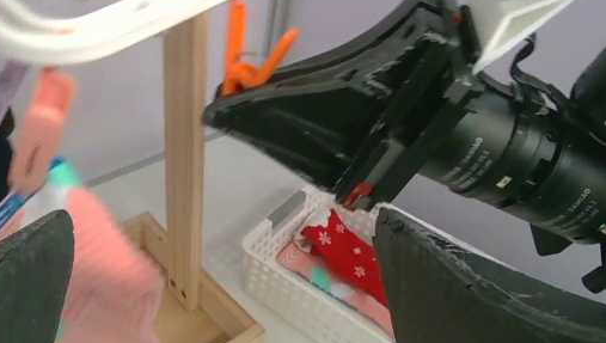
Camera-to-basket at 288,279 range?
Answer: 23.2 inches
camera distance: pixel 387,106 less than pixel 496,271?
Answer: no
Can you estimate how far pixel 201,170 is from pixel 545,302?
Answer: 17.6 inches
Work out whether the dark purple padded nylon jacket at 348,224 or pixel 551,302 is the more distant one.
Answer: no dark purple padded nylon jacket in view
